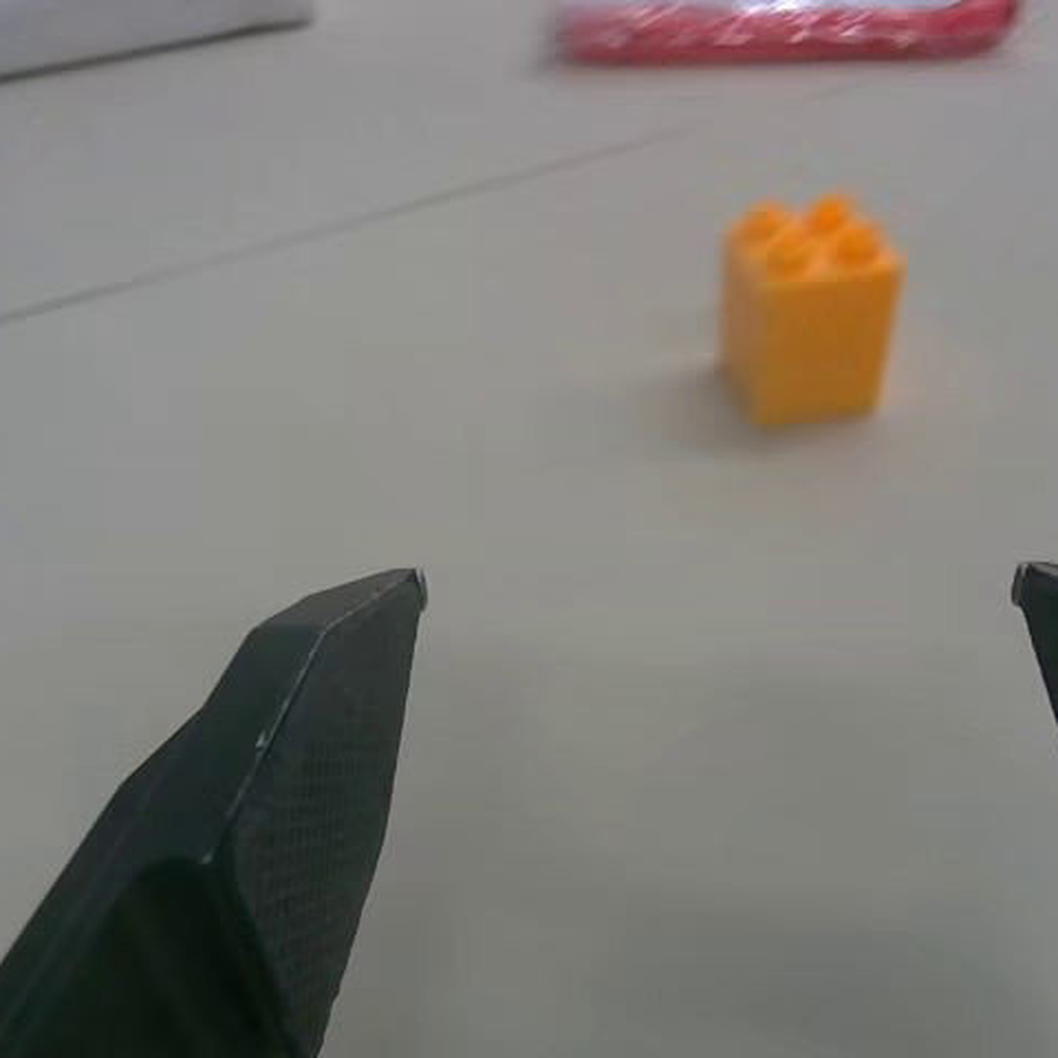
A gripper closing on the orange-yellow cube needs an opening of about 3.8 cm.
The range from the camera to the orange-yellow cube is 17.2 cm.
